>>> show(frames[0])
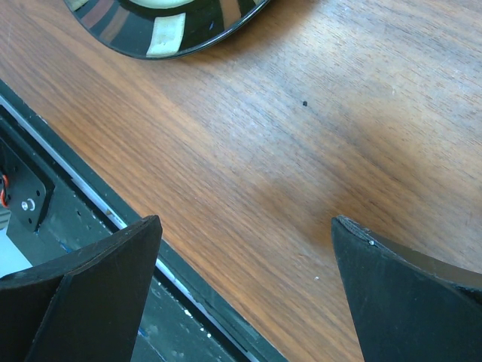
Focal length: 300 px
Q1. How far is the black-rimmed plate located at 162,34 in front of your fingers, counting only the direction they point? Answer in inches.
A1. 4.4 in

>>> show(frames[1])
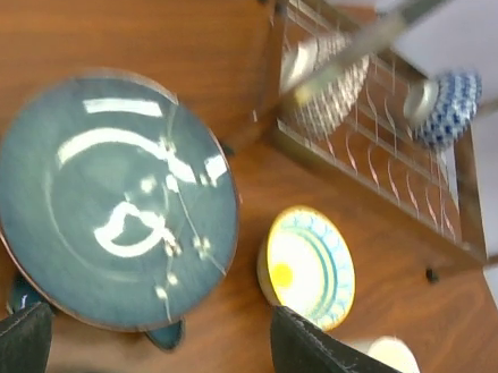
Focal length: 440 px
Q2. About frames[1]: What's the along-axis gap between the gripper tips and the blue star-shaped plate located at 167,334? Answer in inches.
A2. 4.2 in

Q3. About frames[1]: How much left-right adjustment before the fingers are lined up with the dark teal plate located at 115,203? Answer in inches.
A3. 1.9 in to the left

